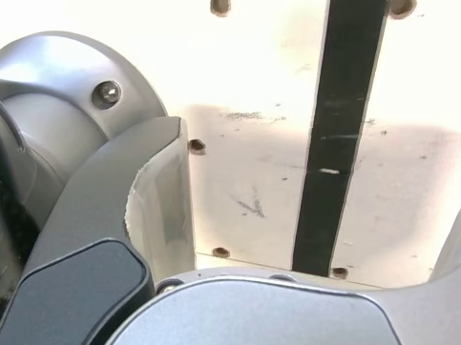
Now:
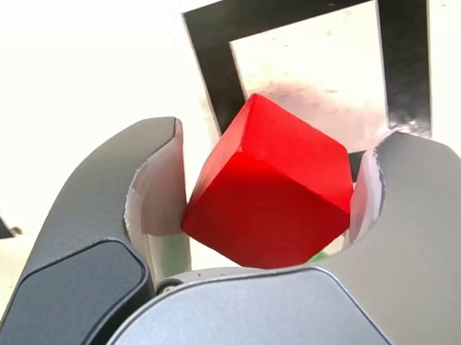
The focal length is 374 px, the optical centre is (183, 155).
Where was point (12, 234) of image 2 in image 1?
[329, 271]
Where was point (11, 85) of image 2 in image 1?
out of view
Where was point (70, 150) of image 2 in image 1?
out of view
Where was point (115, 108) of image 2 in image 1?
out of view
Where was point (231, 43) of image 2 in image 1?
out of view
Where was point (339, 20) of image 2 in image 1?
out of view
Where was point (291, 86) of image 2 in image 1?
out of view
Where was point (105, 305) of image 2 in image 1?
on the gripper
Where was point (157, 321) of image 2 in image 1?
on the gripper
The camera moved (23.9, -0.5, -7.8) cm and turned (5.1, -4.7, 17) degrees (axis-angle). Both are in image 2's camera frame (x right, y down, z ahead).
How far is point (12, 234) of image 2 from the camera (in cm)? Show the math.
Same point in image 1: (329, 271)
Lens distortion: small
Without the rotation = (329, 271) rotated by (-5.1, 4.7, -17) degrees = (405, 257)
Disparity in x = 405 - 12 = 393 px
Pixels from centre = 405 - 183 = 222 px
Depth = (focal length * move right - pixels from centre * move ahead) / disparity = (374 * 23.9 - 222 * (-7.8)) / 393 = (8938.6 - (-1731.6)) / 393 = 10670.2 / 393 = 27.2 cm
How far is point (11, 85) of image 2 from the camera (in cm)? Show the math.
Same point in image 1: out of view, so can't triangulate
Estimated depth: about 20.5 cm
